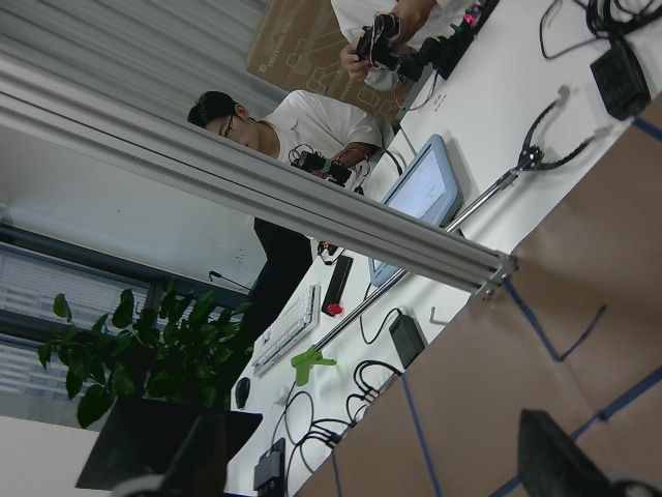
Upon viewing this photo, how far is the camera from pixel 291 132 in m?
1.576

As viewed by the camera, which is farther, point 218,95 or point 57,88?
point 218,95

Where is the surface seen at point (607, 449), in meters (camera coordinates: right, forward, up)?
(0.259, 0.452, -0.190)

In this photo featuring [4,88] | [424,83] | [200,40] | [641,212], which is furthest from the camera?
[200,40]

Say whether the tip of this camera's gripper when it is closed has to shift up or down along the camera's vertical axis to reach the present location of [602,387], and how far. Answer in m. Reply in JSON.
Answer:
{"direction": "down", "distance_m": 0.080}

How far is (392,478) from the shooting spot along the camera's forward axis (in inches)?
28.28

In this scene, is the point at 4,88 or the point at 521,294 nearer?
the point at 4,88

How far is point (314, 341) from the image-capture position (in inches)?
50.54

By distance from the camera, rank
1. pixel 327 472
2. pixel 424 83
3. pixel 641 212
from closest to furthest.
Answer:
pixel 641 212, pixel 327 472, pixel 424 83

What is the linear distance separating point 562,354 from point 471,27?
79.7 centimetres

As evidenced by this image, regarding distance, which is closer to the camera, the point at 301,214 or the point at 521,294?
the point at 301,214

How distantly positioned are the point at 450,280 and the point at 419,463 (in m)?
0.270

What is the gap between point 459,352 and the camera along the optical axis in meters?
0.671

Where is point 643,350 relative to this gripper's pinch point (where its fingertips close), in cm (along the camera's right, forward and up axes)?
(28.1, 29.1, -3.8)

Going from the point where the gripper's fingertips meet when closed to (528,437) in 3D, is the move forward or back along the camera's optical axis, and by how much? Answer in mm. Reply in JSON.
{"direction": "back", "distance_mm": 23}

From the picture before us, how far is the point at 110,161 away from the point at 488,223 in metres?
0.594

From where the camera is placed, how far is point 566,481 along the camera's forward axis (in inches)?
4.48

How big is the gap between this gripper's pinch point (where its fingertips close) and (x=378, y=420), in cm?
67.7

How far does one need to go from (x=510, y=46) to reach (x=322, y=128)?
766mm

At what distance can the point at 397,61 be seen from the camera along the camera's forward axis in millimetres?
1156

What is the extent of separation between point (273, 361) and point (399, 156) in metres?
0.734

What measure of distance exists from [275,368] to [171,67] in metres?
2.464

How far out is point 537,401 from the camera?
21.14 inches

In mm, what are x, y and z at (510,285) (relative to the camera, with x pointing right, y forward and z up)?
(229, 622, -47)

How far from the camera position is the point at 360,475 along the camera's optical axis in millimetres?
793

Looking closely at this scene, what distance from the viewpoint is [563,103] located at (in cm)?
75.3

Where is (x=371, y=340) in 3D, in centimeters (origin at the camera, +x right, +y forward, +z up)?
(8.2, 102.5, -19.5)
